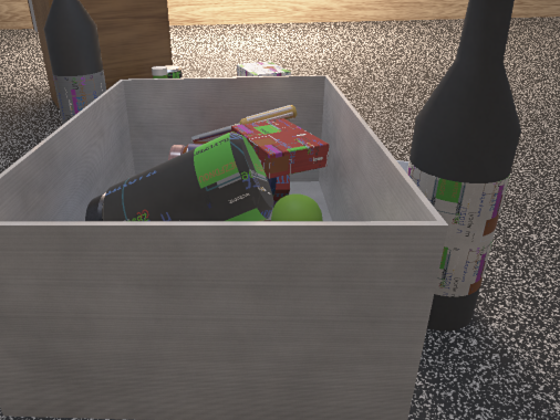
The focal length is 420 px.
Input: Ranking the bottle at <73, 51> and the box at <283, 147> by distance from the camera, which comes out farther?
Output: the bottle
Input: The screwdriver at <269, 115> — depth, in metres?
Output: about 0.523 meters
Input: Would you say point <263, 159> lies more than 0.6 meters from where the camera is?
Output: no
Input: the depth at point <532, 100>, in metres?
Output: about 1.114 meters
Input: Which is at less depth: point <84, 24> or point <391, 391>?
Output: point <391, 391>
